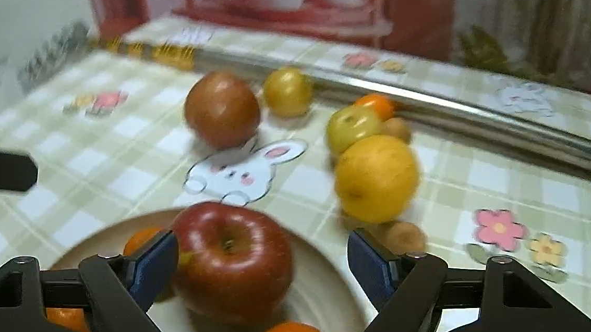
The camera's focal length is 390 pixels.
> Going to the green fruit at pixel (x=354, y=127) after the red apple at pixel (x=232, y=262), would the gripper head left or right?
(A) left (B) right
B
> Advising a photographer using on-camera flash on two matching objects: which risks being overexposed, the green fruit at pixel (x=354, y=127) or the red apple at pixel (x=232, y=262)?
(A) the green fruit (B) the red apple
B
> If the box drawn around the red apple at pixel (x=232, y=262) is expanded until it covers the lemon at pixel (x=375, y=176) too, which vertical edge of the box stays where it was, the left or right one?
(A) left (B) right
A
